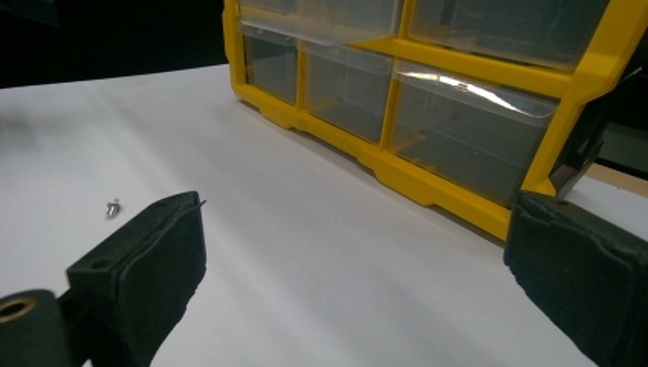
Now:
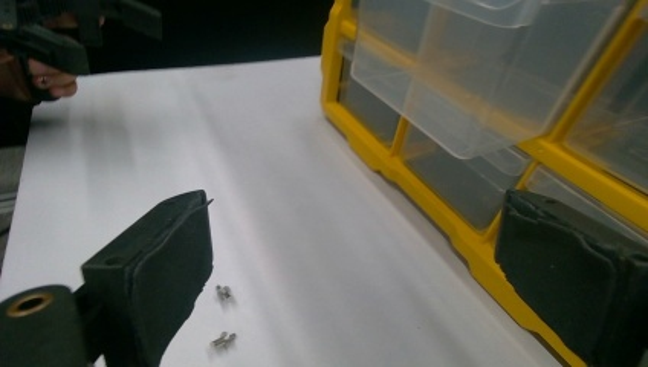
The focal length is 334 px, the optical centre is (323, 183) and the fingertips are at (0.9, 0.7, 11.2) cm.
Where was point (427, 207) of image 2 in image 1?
[334, 140]
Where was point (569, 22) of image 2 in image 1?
out of view
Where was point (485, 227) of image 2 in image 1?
[379, 136]
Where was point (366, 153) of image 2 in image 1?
[277, 115]
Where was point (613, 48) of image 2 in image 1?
out of view
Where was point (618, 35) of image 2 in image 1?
out of view
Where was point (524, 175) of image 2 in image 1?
[392, 72]
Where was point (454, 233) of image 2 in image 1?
[358, 151]
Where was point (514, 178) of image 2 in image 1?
[386, 77]
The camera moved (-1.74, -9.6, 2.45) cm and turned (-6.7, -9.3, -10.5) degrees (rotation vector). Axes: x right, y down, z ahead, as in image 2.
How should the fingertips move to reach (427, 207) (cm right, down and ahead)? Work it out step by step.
Match in image 1: (334, 140)
Lens distortion: small
Corrected for the turn = (334, 140) rotated by (6.7, 9.3, 10.5) degrees = (401, 106)
Parallax in y = 106 − 207 = -101 px
Pixels from centre = 106 − 183 = -77 px
Depth = (focal length × move down − pixels from centre × move ahead) / parallax = (334 × (-9.6) − (-77) × 2.45) / (-101) = (-3206.4 − (-188.65)) / (-101) = -3017.75 / (-101) = 29.9 cm
Right of the camera = (x − centre x) × depth / focal length = (427 − 323) × 29.9 / 334 = 9.3 cm
Down from the camera = (y − centre y) × depth / focal length = (207 − 183) × 29.9 / 334 = 2.1 cm
From the fingertips = (right, down, depth) − fingertips = (9.3, 2.1, 29.9) − (0.9, 0.7, 11.2) = (8.4, 1.4, 18.7) cm
Would the fingertips close on that exact spot? no
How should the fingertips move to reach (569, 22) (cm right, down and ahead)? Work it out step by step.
Match in image 1: out of view, so can't triangulate
Estimated depth ≈ 16.1 cm
Right of the camera ≈ 12.0 cm
Down from the camera ≈ -7.9 cm
From the fingertips = (right, down, depth) − fingertips = (12.0, -7.9, 16.1) − (0.9, 0.7, 11.2) = (11.1, -8.6, 4.9) cm
Would the fingertips close on that exact spot? no
